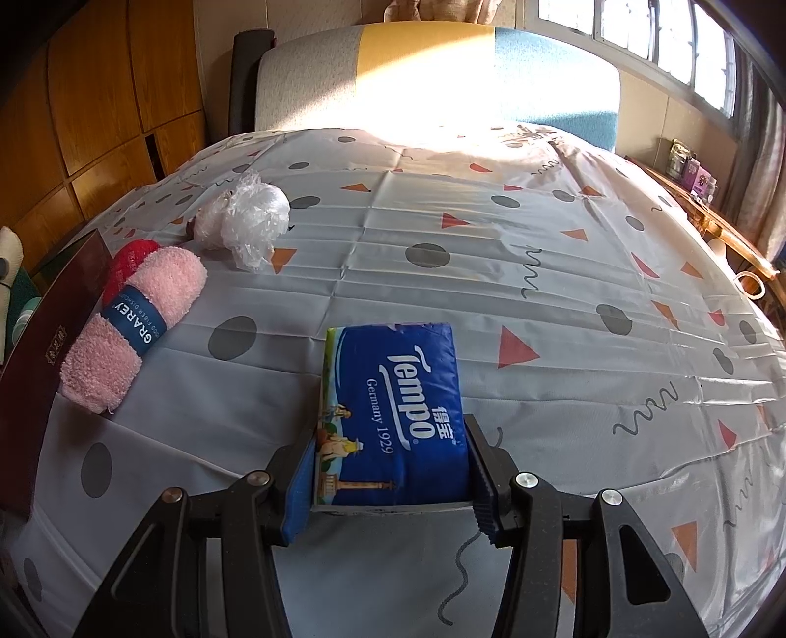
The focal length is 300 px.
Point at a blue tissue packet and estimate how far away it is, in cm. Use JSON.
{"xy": [391, 441], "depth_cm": 9.5}
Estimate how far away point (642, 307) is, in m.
0.176
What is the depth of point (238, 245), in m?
0.178
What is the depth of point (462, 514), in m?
0.100
